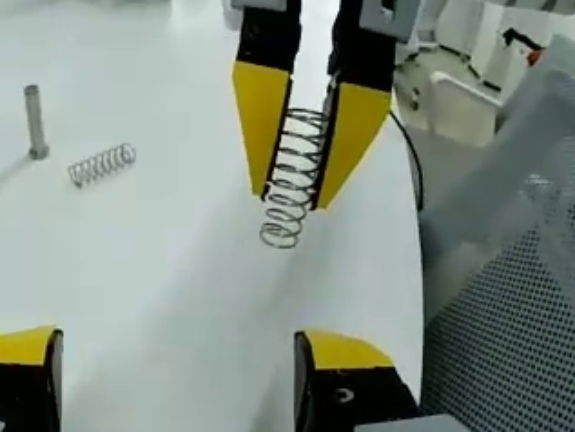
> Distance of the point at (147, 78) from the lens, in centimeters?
I'd say 38.7 cm.
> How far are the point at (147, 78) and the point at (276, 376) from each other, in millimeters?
Straight line: 346 mm.
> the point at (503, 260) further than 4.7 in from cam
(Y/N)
Y
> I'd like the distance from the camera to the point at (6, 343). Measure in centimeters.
It's about 8.0 cm away.
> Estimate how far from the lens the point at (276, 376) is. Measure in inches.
The point at (276, 376) sits about 7.1 in away.
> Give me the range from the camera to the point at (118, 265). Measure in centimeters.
Somewhere near 20.0 cm.
